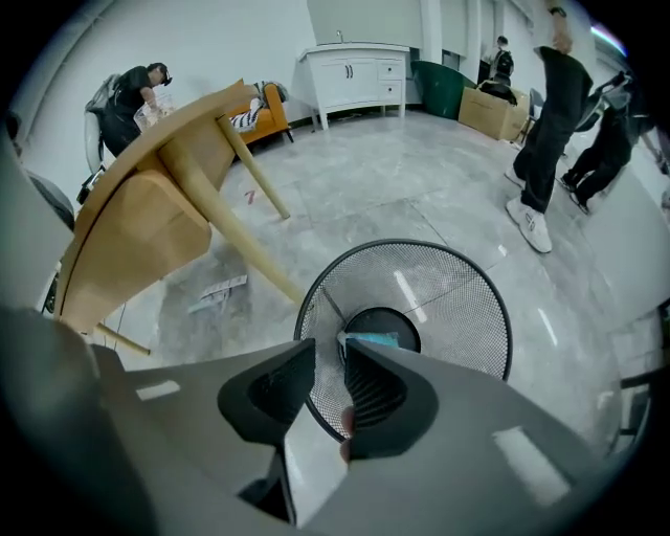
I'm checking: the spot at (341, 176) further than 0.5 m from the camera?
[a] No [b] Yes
b
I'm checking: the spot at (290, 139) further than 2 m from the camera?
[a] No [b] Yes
a
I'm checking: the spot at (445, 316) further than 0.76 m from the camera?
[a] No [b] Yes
a
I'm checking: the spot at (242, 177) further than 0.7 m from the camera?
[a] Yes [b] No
a
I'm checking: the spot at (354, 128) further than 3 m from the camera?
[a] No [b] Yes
a
